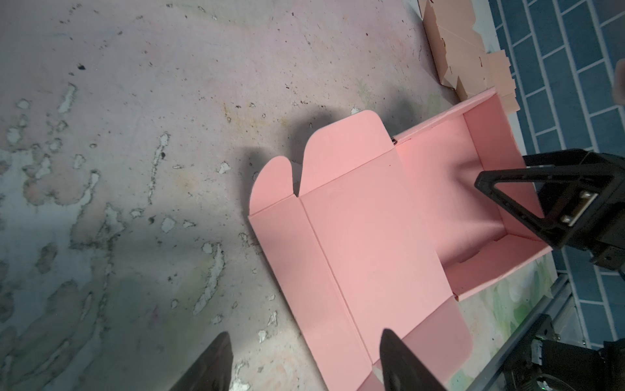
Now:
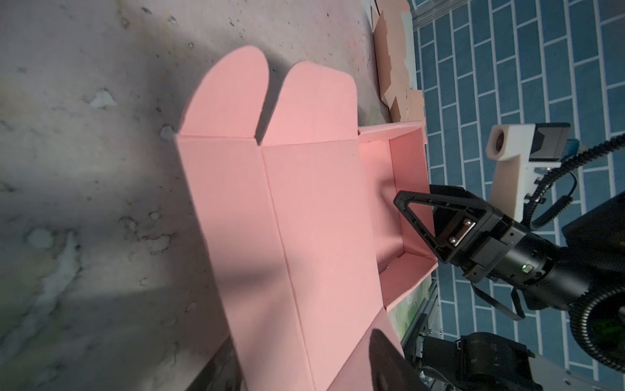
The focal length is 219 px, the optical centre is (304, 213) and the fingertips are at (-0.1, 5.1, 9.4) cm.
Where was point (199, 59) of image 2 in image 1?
[269, 122]
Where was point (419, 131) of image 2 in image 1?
[494, 99]
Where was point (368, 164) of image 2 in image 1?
[435, 149]
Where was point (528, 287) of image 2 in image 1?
out of view
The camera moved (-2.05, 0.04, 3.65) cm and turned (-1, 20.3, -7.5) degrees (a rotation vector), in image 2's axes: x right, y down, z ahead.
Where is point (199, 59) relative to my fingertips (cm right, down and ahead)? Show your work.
In image 1: (269, 122)
Lens distortion: small
With the camera's turn undone = (269, 122) rotated by (1, -20.3, 7.5) degrees = (195, 96)
Disparity in y = 96 - 59 = 37 px
Pixels from centre = 96 - 213 = -117 px
Depth = (focal length * move down - pixels from centre * move ahead) / disparity = (219 * 0.04 - (-117) * 3.65) / 37 = (8.76 - (-427.05)) / 37 = 435.81 / 37 = 11.8 cm
Right of the camera ≈ -5.7 cm
Down from the camera ≈ -7.8 cm
From the fingertips = (right, down, depth) - fingertips = (-5.7, -7.8, 11.8) - (-0.1, 5.1, 9.4) = (-5.6, -12.9, 2.4) cm
Between the fingers? no
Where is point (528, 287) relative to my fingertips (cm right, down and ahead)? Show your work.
In image 1: out of view, so can't triangulate
Estimated depth ≈ 22.6 cm
Right of the camera ≈ 23.2 cm
Down from the camera ≈ 7.1 cm
From the fingertips = (right, down, depth) - fingertips = (23.2, 7.1, 22.6) - (-0.1, 5.1, 9.4) = (23.3, 2.0, 13.2) cm
Between the fingers? no
